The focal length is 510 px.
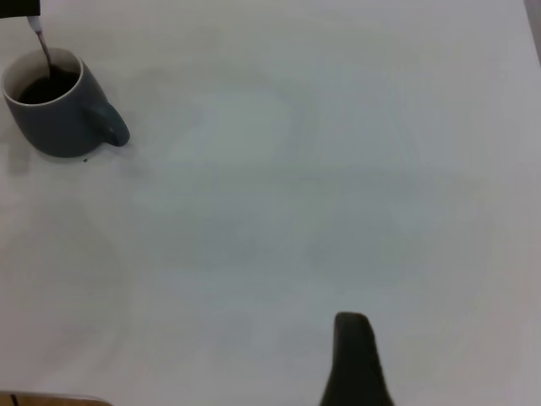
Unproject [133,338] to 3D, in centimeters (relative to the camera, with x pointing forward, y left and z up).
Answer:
(47.7, 12.2, -12.1)

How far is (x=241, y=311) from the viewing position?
48.8cm

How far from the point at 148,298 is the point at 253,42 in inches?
14.08

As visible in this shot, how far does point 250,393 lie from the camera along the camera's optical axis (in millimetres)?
451

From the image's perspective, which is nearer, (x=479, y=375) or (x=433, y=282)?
(x=479, y=375)

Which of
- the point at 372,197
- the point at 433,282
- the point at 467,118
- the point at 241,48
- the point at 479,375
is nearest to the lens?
the point at 479,375

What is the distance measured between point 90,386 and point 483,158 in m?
0.462

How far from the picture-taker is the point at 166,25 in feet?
2.238

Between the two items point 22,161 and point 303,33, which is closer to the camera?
point 22,161

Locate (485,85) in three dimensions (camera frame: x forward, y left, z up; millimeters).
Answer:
(625, -264, 148)

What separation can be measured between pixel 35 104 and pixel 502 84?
21.11 inches

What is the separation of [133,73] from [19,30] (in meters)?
0.177

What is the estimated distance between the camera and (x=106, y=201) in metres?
0.550

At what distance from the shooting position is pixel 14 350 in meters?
0.473

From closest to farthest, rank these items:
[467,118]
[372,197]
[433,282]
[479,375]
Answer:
[479,375]
[433,282]
[372,197]
[467,118]

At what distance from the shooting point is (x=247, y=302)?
493 mm

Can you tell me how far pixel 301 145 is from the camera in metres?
0.584

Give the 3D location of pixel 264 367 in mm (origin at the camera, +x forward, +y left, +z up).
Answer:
(462, 2, -144)

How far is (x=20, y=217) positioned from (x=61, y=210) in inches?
1.62

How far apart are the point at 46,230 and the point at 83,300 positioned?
9.2 centimetres

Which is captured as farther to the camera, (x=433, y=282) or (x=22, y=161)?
(x=22, y=161)

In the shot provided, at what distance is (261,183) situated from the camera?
0.560 metres

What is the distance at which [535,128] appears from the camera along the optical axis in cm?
59.2
